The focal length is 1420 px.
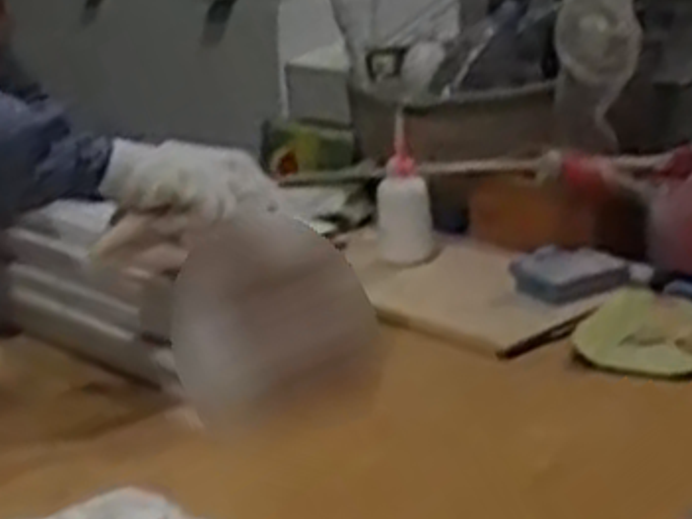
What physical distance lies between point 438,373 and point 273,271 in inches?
7.30

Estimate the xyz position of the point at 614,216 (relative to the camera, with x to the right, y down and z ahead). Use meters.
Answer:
(0.290, -0.047, 1.541)

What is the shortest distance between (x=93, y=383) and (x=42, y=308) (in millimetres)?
90

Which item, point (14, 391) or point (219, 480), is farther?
point (14, 391)

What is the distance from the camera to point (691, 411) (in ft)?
3.89

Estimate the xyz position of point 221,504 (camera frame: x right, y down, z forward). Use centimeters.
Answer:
(-9.5, 18.7, 108.4)

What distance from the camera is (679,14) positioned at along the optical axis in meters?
1.68

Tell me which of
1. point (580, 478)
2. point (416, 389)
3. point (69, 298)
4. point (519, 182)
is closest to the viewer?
point (580, 478)

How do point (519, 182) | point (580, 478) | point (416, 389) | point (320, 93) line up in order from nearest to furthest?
point (580, 478), point (416, 389), point (519, 182), point (320, 93)

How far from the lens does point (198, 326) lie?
129.8 cm

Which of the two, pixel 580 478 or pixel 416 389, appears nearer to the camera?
pixel 580 478

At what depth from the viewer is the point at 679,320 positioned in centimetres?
140.8

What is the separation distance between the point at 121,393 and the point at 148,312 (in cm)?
12.7

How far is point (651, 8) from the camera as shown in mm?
1712

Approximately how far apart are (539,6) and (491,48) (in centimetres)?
25.3

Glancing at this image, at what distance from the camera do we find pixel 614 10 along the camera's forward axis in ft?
5.25

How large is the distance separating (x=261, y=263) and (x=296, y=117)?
120.6 centimetres

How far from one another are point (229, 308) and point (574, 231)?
1.670ft

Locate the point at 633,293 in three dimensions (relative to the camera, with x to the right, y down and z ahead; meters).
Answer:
(0.295, 0.034, 1.456)

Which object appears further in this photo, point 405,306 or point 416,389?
point 405,306

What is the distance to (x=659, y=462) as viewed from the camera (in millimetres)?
1122

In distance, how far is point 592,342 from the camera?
135.6 cm

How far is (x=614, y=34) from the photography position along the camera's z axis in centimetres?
159.8
